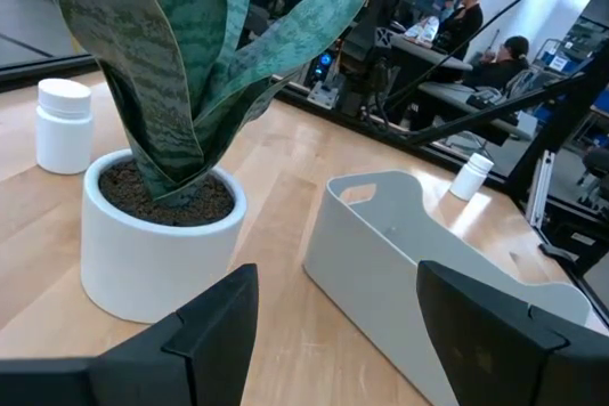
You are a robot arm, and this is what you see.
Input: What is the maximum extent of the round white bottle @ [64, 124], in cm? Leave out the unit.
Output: 7.8
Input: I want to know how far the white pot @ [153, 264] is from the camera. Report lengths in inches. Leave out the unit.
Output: 8.1
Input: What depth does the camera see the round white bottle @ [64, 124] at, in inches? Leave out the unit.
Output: 11.6
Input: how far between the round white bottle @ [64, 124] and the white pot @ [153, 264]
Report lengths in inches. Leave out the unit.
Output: 6.8
